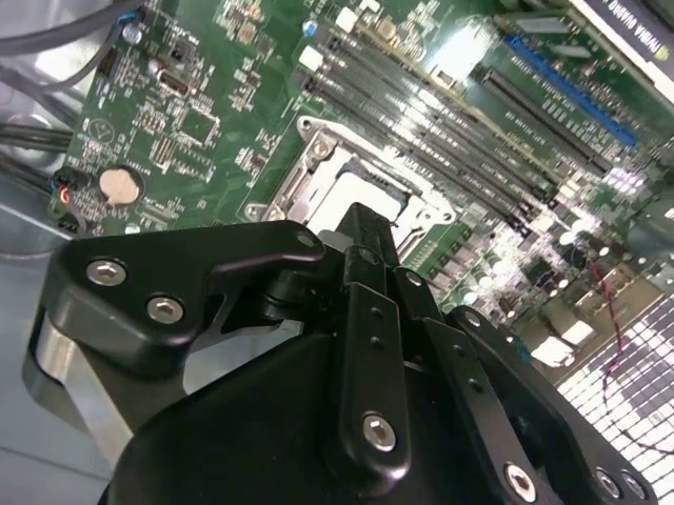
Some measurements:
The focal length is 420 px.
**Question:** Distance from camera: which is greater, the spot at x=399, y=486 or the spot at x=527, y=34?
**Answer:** The spot at x=527, y=34

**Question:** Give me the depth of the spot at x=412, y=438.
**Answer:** 2.9 inches

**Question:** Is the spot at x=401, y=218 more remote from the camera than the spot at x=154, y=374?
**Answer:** Yes

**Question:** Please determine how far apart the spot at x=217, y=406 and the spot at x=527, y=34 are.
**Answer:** 7.4 inches

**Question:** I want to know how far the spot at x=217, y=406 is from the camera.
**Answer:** 2.5 inches

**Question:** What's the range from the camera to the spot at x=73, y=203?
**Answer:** 8.7 inches

